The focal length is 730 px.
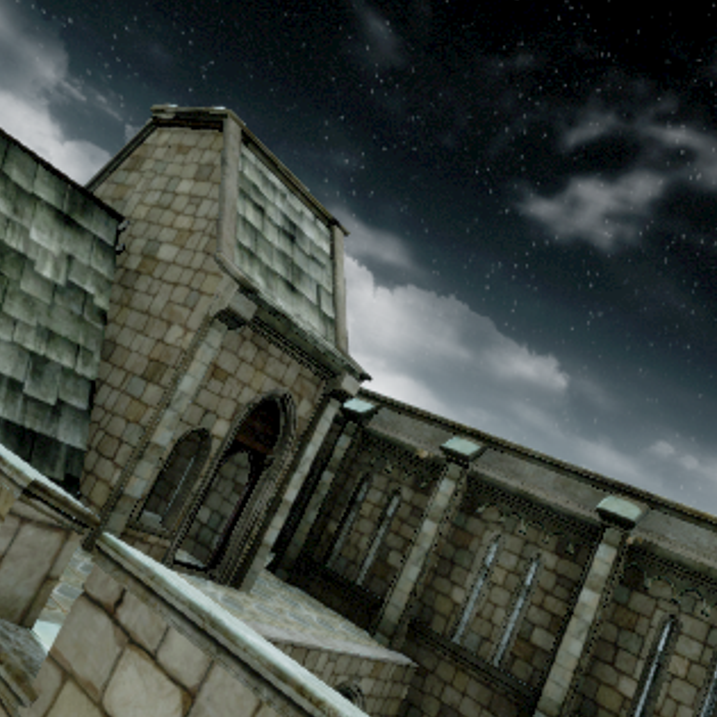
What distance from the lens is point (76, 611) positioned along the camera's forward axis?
3.95m

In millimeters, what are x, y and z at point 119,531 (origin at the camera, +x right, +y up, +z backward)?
(-3881, -2751, -11758)

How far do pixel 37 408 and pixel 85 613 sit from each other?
342 inches

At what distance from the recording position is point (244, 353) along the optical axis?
13095 mm

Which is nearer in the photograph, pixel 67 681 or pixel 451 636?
pixel 67 681

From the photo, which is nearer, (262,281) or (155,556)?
(155,556)

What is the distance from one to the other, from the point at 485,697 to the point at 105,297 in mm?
11079

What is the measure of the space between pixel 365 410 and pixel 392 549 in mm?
3438

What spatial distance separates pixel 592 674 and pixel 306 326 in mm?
8684

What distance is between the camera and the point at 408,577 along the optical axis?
1690cm

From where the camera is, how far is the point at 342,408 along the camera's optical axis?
19.1 metres

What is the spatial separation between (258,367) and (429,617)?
729cm

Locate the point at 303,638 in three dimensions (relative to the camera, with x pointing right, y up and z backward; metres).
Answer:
(-1.01, -4.88, -13.20)

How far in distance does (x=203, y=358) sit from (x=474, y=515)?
804 cm

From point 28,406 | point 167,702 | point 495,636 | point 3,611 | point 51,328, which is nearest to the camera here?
point 167,702

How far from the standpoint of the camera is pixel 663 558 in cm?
1470

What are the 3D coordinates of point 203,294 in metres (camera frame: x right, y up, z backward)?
(-2.73, 1.14, -12.49)

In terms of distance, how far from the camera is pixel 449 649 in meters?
16.1

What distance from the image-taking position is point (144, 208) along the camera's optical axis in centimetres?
1445

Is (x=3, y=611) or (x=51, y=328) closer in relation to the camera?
(x=3, y=611)

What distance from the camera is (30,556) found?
15.6 feet

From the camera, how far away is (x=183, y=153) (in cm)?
1453

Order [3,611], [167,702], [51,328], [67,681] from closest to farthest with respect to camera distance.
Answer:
1. [167,702]
2. [67,681]
3. [3,611]
4. [51,328]
